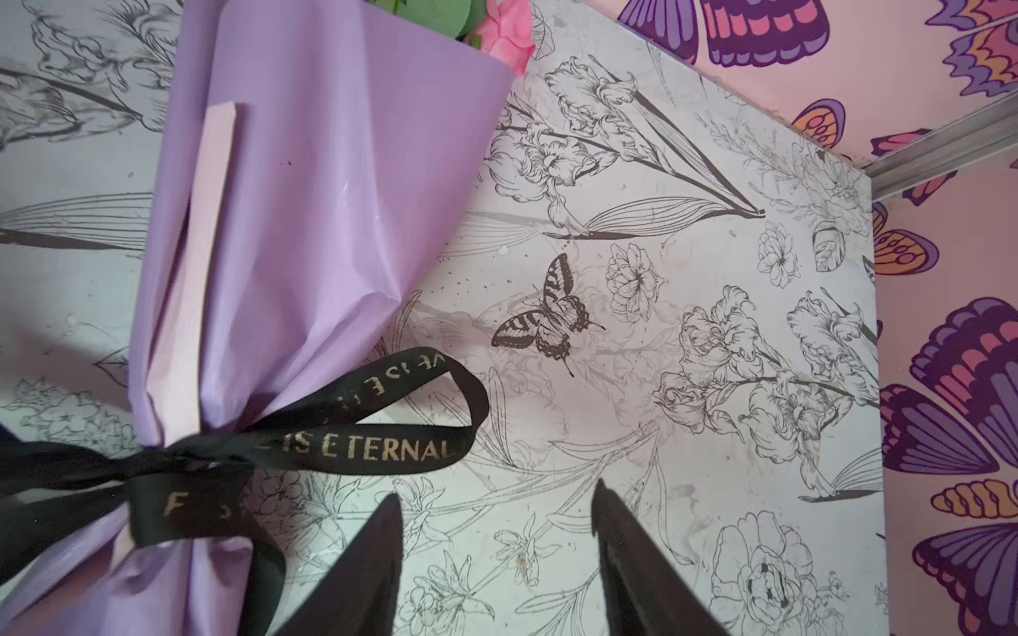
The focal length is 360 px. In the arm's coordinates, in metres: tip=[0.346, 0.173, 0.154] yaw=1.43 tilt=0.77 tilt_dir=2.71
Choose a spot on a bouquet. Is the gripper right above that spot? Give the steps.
Bouquet: at (259, 268)
Where the gripper would land: (447, 466)
Gap right in the picture ≈ -0.085 m
Gap up in the picture ≈ 0.080 m
Picture right, in the arm's axes = (cos(yaw), sin(yaw)) = (cos(1.43), sin(1.43)) = (0.140, 0.990)
Picture up, in the arm's axes = (-sin(yaw), cos(yaw)) = (-0.990, 0.140)
Move = gap right × picture right + gap up × picture up = -0.085 × (0.140, 0.990) + 0.080 × (-0.990, 0.140) = (-0.091, -0.073) m
New position = tip + move = (0.346, 0.173) + (-0.091, -0.073) = (0.255, 0.100) m
Distance to move = √((-0.091)² + (-0.073)²) = 0.117 m
Lined up (within 0.02 m)? 0.117 ≥ 0.02, so no
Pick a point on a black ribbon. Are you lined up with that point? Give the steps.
Black ribbon: at (182, 488)
Where the gripper would land: (447, 466)
Gap right in the picture ≈ -0.109 m
Gap up in the picture ≈ -0.003 m
Picture right, in the arm's axes = (cos(yaw), sin(yaw)) = (cos(1.43), sin(1.43)) = (0.140, 0.990)
Picture up, in the arm's axes = (-sin(yaw), cos(yaw)) = (-0.990, 0.140)
Move = gap right × picture right + gap up × picture up = -0.109 × (0.140, 0.990) + (-0.003) × (-0.990, 0.140) = (-0.012, -0.108) m
New position = tip + move = (0.346, 0.173) + (-0.012, -0.108) = (0.334, 0.065) m
Distance to move = √((-0.012)² + (-0.108)²) = 0.109 m
Lined up (within 0.02 m)? 0.109 ≥ 0.02, so no
